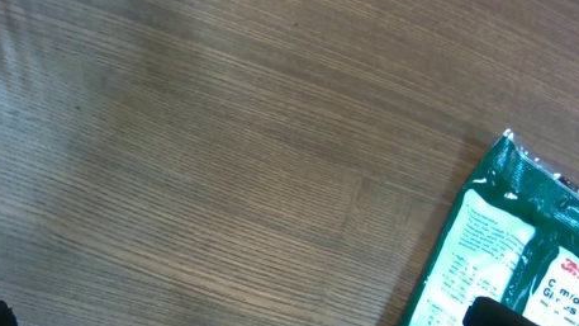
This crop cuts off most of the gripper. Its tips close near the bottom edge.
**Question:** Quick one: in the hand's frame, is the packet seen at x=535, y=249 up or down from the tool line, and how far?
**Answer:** 87 millimetres down.

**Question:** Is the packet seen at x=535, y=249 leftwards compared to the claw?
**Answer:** No.

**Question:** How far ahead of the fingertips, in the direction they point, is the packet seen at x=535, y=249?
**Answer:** 150 millimetres.

